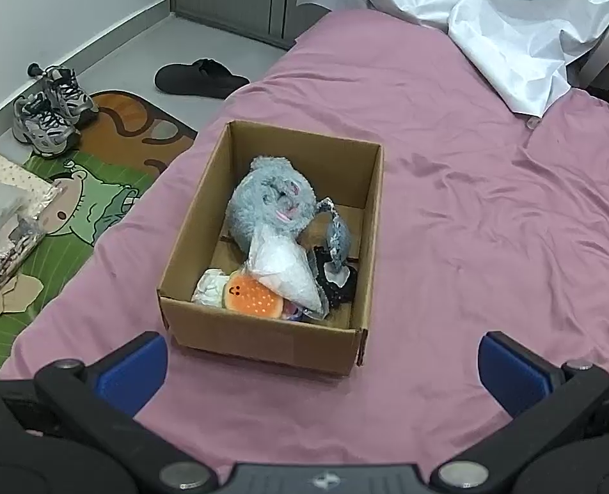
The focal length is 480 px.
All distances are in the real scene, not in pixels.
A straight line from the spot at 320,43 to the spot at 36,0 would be 0.933 m long.
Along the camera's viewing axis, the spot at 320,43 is 0.690 m out.
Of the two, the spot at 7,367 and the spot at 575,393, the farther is the spot at 7,367.
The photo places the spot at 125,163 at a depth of 1.105 m.
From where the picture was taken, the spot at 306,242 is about 0.448 m away.
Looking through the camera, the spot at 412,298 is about 0.438 m away.
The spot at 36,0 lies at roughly 1.049 m from the camera.
